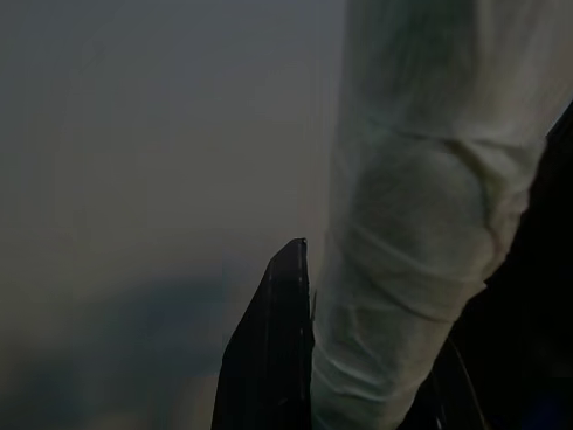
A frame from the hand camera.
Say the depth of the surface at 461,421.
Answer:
6.6 cm
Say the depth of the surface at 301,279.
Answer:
8.2 cm
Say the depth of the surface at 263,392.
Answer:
6.6 cm
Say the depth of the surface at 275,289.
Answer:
8.0 cm
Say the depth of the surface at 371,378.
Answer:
6.0 cm
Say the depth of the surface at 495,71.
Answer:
4.9 cm
